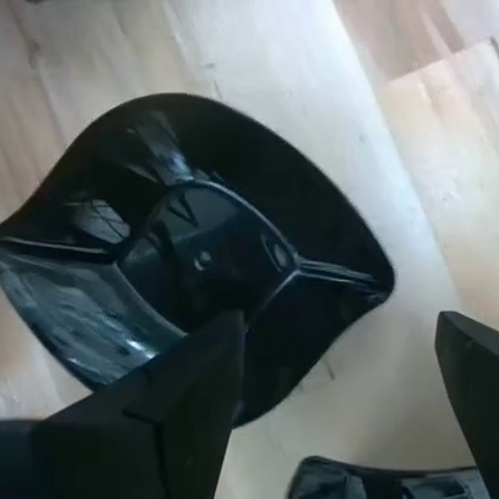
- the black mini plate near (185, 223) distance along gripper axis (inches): 0.9
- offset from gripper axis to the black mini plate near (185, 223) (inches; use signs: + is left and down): [+1.6, -0.7]
